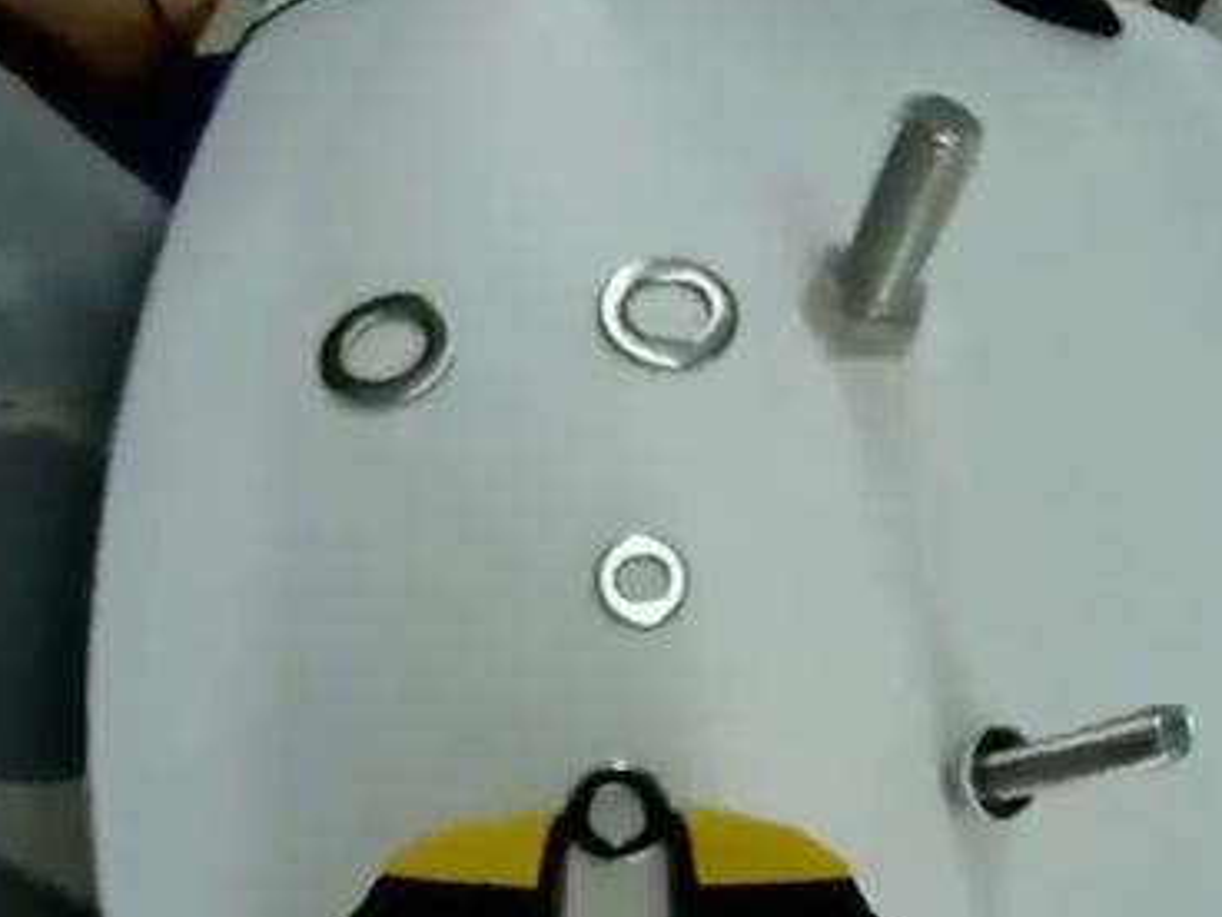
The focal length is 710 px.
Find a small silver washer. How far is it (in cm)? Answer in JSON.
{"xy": [625, 609], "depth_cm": 14.3}
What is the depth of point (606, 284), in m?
0.181
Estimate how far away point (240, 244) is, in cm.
19.7
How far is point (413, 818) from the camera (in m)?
0.126
